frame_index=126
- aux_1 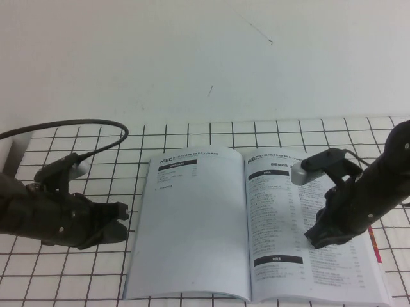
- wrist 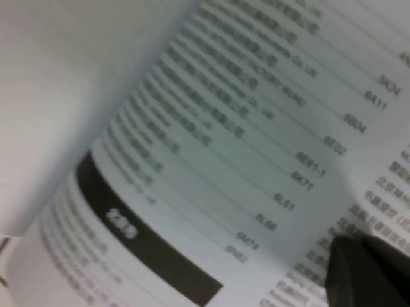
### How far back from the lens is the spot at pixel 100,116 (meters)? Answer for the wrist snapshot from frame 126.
Roughly 0.177 meters.

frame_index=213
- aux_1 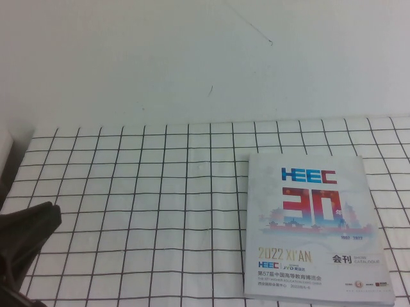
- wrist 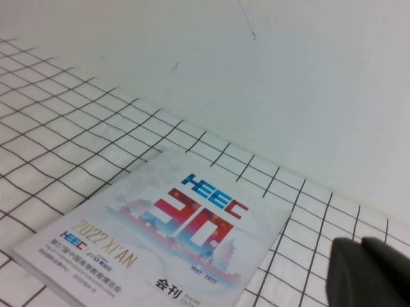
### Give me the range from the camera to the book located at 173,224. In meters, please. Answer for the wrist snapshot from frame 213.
Roughly 0.484 meters.

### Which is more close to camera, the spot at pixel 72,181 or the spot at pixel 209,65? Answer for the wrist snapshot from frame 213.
The spot at pixel 72,181.

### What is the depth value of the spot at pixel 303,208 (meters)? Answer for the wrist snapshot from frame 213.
Roughly 0.608 meters.

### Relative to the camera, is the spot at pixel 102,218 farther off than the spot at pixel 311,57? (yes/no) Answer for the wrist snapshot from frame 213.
No.

